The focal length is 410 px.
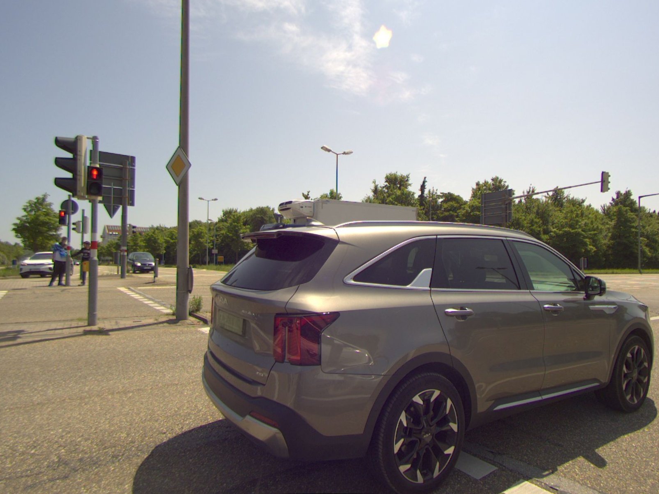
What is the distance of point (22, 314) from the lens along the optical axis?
340 inches

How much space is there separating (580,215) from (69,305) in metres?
53.7

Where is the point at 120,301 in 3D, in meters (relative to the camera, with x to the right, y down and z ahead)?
(-5.64, 1.41, 11.02)

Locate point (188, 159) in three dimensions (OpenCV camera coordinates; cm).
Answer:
(-293, -175, 845)

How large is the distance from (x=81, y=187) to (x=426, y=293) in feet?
24.3

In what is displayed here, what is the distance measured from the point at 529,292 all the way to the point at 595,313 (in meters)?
0.76

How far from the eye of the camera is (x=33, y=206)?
3539 cm

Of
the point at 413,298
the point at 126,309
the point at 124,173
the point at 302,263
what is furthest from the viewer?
the point at 124,173

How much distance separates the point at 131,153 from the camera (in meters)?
23.1

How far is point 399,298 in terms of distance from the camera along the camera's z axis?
254cm

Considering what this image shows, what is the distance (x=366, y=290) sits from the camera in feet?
8.02

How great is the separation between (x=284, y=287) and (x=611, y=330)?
348cm

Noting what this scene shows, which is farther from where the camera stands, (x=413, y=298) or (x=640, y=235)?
(x=640, y=235)

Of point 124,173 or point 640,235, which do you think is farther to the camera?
point 640,235

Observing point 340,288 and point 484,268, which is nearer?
point 340,288

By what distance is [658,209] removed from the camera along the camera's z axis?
69784 mm

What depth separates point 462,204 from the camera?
1910 inches

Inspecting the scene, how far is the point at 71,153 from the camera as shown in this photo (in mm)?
7779

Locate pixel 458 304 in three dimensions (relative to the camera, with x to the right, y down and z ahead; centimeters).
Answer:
(88, 38, 275)

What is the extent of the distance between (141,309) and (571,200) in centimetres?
5801

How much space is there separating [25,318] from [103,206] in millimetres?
15760

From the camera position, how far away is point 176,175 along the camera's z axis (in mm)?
8582

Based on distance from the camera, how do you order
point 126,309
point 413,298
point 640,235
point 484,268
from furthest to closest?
point 640,235 > point 126,309 > point 484,268 > point 413,298
